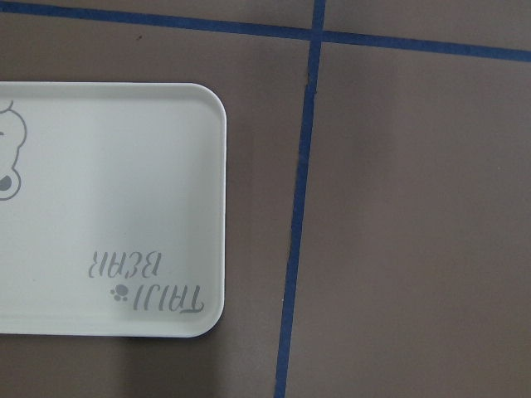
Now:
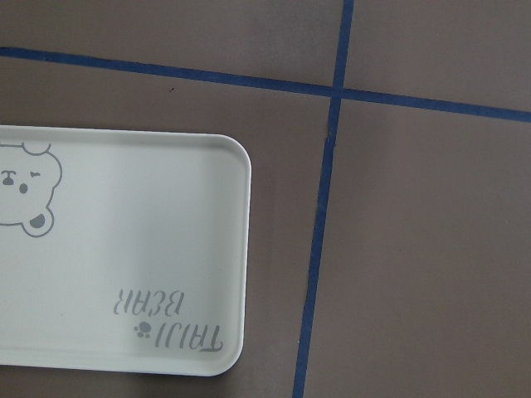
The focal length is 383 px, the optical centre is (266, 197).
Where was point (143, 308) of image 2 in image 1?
[119, 270]
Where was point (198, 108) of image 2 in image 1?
[168, 57]
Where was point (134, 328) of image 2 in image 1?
[111, 292]
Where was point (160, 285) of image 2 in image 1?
[136, 246]
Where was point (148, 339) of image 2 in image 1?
[125, 302]
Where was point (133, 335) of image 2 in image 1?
[109, 298]
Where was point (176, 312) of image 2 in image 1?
[153, 273]
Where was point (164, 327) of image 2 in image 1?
[142, 289]
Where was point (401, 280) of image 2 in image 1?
[389, 233]
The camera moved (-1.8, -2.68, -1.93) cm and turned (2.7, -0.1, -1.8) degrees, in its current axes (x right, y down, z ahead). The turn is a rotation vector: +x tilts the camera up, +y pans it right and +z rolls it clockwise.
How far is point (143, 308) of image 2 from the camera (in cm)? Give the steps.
Match in image 1: (119, 270)
Lens distortion: small
Without the rotation = (119, 270) rotated by (-2.7, 0.1, 1.8) degrees = (116, 284)
Shift in x = 116 - 143 = -27 px
Pixels from centre = 116 - 266 = -150 px
Depth = (focal length * move right - pixels from centre * move ahead) / shift = (383 * (-1.8) - (-150) * (-1.93)) / (-27) = (-689.4 - 289.5) / (-27) = -978.9 / (-27) = 36.3 cm
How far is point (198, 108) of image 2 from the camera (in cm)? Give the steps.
Match in image 1: (168, 57)
Lens distortion: small
Without the rotation = (168, 57) rotated by (-2.7, 0.1, 1.8) degrees = (174, 74)
Shift in y = 74 - 108 = -34 px
Pixels from centre = 74 - 197 = -123 px
Depth = (focal length * move down - pixels from centre * move ahead) / shift = (383 * (-2.68) - (-123) * (-1.93)) / (-34) = (-1026.44 - 237.39) / (-34) = -1263.83 / (-34) = 37.2 cm
